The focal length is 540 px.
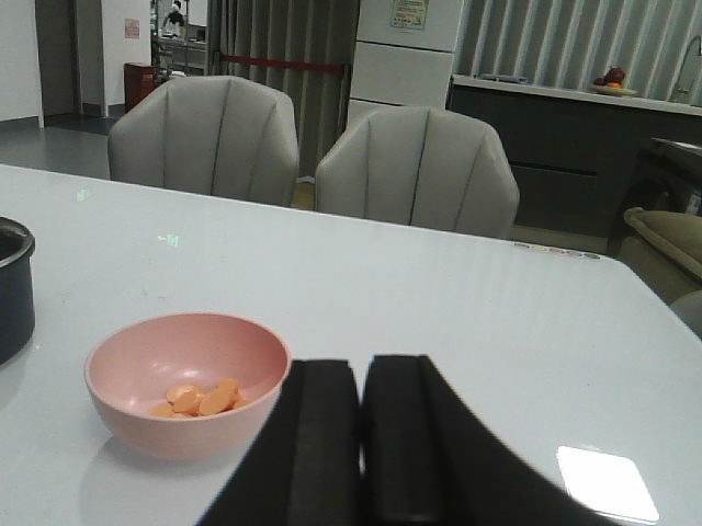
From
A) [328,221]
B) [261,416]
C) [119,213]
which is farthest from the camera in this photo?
[328,221]

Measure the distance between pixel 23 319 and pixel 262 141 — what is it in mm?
964

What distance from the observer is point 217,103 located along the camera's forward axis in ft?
4.616

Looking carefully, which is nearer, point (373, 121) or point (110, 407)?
point (110, 407)

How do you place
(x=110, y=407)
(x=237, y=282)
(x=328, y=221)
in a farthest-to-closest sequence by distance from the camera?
1. (x=328, y=221)
2. (x=237, y=282)
3. (x=110, y=407)

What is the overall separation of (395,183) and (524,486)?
127.1 cm

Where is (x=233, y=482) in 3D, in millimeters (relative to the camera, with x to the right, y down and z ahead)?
(-16, 33, 78)

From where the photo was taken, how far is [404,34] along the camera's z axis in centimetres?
292.9

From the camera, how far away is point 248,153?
4.512 ft

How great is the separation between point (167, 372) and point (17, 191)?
1.979ft

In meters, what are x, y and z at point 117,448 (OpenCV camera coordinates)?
(-0.154, 0.133, 0.365)

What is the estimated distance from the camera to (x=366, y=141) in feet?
4.279

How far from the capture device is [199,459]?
364mm

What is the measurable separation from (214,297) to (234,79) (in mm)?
990

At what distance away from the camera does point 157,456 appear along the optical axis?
330 mm

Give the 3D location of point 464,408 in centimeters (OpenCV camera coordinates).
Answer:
(2.0, 2.8, 9.5)

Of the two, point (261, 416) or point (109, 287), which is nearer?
point (261, 416)

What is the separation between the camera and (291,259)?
0.717 meters

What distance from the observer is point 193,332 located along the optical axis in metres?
0.426

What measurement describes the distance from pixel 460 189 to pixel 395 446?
4.053 feet

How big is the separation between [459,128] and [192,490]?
1.113 metres

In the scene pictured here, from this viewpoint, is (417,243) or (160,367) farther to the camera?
(417,243)

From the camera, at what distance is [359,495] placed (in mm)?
81
